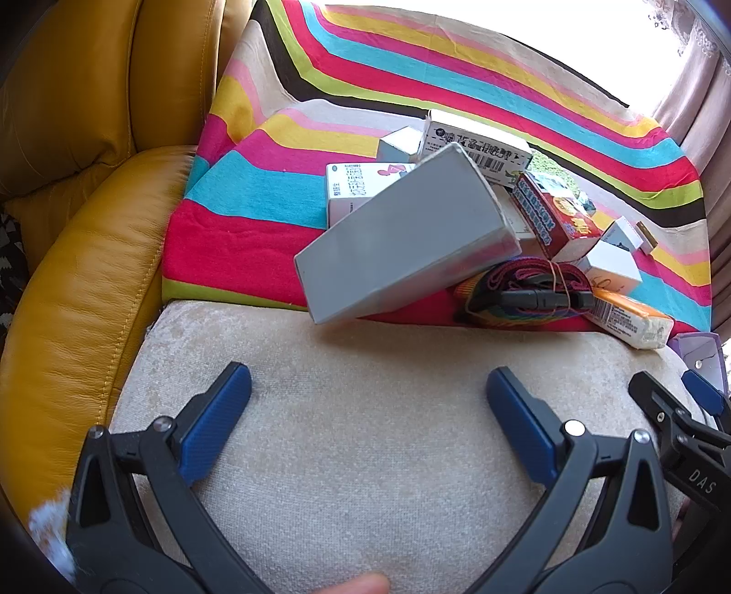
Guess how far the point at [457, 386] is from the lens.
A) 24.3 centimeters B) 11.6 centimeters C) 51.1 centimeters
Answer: B
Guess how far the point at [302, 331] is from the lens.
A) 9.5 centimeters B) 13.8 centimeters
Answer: B
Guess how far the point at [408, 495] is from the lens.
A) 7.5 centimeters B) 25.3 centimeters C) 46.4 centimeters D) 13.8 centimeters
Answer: A
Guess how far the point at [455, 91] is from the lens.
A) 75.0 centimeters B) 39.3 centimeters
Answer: B
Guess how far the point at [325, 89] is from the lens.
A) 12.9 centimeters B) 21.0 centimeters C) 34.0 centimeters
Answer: C
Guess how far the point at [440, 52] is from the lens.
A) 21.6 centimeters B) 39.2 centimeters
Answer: B
